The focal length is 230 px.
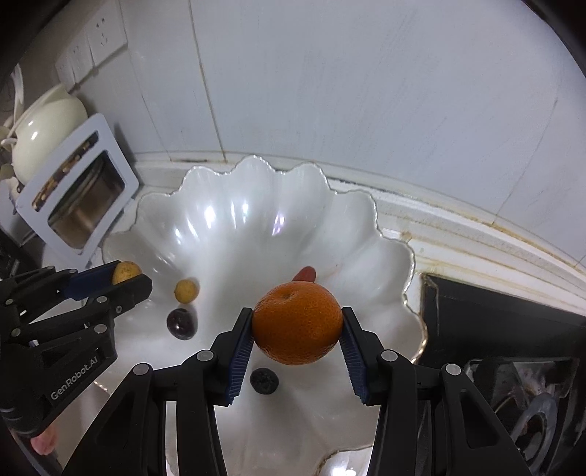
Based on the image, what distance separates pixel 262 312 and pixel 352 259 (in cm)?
11.7

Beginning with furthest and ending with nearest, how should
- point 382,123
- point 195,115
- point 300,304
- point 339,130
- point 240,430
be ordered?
point 195,115 > point 339,130 > point 382,123 > point 240,430 > point 300,304

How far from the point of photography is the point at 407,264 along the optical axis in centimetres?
15.1

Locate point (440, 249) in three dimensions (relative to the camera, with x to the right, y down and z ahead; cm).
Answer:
(17.3, -0.2, 23.2)

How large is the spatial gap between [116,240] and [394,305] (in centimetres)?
26.2

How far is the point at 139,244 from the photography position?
0.194 m

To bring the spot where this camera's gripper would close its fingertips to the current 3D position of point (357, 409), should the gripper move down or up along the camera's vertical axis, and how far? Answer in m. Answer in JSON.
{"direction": "down", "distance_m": 0.068}

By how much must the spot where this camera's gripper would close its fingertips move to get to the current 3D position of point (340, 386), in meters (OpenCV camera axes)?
(0.032, 0.064, 0.015)

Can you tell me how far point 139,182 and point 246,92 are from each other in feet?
0.918

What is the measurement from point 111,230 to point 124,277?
0.795 feet

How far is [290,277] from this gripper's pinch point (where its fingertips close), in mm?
85

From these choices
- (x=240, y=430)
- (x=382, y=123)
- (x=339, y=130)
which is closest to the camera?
(x=240, y=430)

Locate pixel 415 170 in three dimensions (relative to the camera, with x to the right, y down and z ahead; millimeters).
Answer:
(118, -81, 192)

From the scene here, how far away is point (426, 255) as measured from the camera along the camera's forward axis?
23.0 centimetres

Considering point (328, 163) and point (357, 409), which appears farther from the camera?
point (328, 163)

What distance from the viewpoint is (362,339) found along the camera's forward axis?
87 millimetres

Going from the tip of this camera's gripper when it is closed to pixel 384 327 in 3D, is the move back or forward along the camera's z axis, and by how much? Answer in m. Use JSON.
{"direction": "forward", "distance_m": 0.024}

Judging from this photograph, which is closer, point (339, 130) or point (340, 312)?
point (340, 312)

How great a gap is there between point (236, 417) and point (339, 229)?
19.1 cm

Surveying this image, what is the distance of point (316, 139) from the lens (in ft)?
0.668

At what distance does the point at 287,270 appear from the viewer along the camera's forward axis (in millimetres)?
218

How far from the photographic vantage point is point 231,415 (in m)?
0.145

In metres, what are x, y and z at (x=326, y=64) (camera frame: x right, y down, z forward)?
(0.024, -0.151, 0.135)

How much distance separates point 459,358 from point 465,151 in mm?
199

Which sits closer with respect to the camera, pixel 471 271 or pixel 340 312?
pixel 340 312

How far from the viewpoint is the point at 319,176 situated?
0.206m

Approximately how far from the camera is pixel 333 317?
0.330 feet
